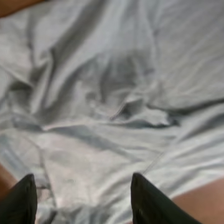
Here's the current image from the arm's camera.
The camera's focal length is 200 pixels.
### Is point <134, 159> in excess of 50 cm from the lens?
nope

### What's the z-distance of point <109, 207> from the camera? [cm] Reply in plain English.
Measured from the camera, point <109, 207> is 28.8 cm away.

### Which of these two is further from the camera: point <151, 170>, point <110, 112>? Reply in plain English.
Comparing how far point <151, 170> and point <110, 112> are from the camera, the farther is point <151, 170>.

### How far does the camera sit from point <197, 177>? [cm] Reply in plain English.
From where the picture was taken, point <197, 177> is about 29.5 cm away.

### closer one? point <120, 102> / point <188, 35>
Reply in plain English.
Of the two, point <120, 102> and point <188, 35>, the one nearest the camera is point <120, 102>.

